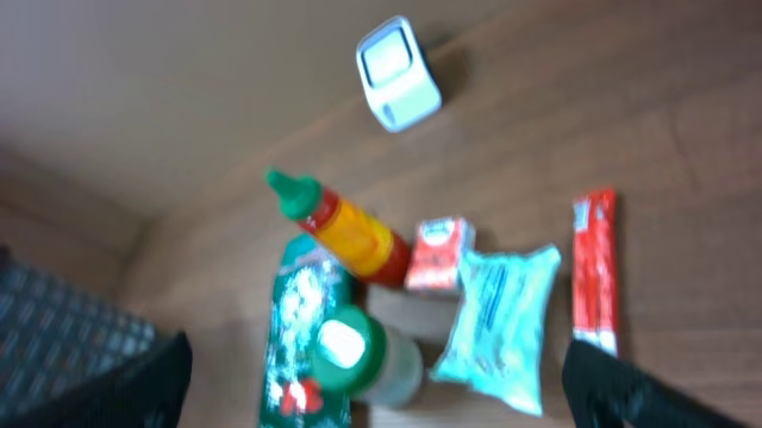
Operator: How much more forward travel do the fingers need to be level with the red packet near (597, 310)? Round it. Use a full sentence.
Robot: Counting only the direction the gripper points, the red packet near (597, 310) is ahead of the jaw tips by 6 in.
Operator: Would the gripper still be short of the sauce bottle near (369, 247) after advancing 7 in in the direction it points? Return a boolean.
Robot: True
Operator: For alignment with the red packet near (597, 310), would you move the gripper left or right? Use a full sentence.
Robot: To bring the tool in line with the red packet near (597, 310), nudge it right.
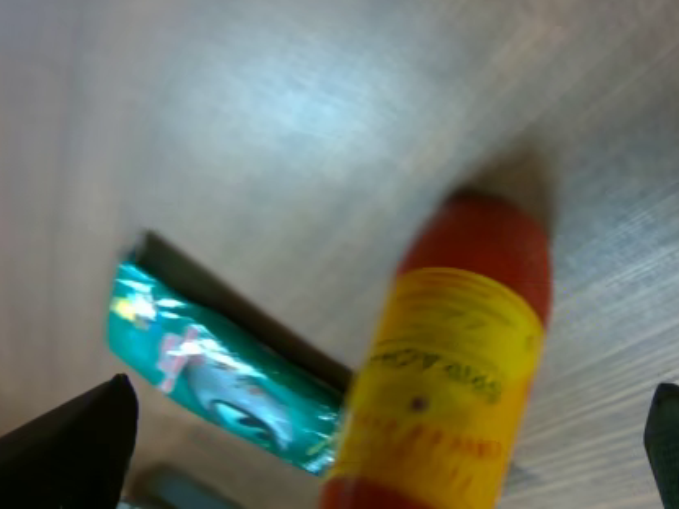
Operator: How much more forward travel do the fingers need to be level with the bottle near (441, 385)? Round it. Use a full sentence.
Robot: Counting only the direction the gripper points, the bottle near (441, 385) is ahead of the jaw tips by 2 in.
Operator: For alignment with the bottle near (441, 385), would you move the gripper left or right? Use a full sentence.
Robot: To bring the tool in line with the bottle near (441, 385), nudge it right.
